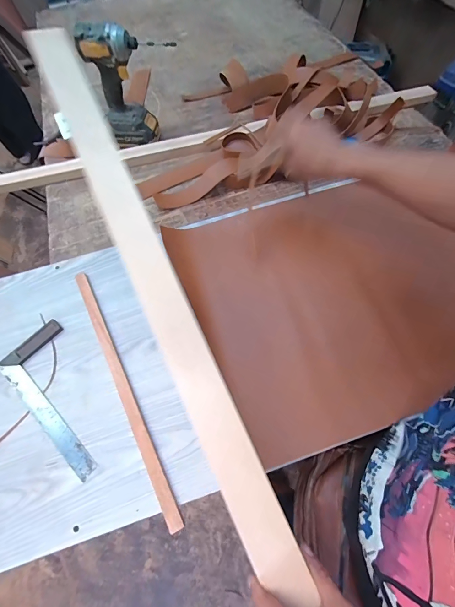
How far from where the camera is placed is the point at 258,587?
28.9cm

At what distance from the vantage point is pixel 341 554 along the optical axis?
412mm

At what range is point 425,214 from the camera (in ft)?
1.309

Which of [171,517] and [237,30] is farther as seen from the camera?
[237,30]

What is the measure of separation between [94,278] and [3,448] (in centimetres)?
31.3

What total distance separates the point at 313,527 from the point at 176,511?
0.683 feet

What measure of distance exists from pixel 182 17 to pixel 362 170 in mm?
1194

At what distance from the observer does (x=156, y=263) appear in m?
0.346

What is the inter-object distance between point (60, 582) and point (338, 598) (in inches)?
49.52

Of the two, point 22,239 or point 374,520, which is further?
point 22,239

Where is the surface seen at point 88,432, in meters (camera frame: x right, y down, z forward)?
(-0.214, 0.199, 0.448)

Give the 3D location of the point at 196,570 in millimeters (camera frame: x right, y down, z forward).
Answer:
(-112, 951, 1040)

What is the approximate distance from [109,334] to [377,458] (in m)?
0.457

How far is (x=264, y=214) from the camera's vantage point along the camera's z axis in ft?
1.993

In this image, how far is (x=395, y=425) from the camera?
409 millimetres

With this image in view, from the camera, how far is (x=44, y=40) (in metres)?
0.408

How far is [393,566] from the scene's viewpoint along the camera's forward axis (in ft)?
0.966

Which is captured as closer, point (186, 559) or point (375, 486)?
point (375, 486)

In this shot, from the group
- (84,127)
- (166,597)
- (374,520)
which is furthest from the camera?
(166,597)

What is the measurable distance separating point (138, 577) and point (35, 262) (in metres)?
1.565

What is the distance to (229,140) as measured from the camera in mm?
733

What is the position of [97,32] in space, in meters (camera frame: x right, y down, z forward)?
(-0.256, -0.533, 0.573)

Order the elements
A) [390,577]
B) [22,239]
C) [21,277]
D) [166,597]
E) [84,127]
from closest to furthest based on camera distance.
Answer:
1. [390,577]
2. [84,127]
3. [21,277]
4. [166,597]
5. [22,239]
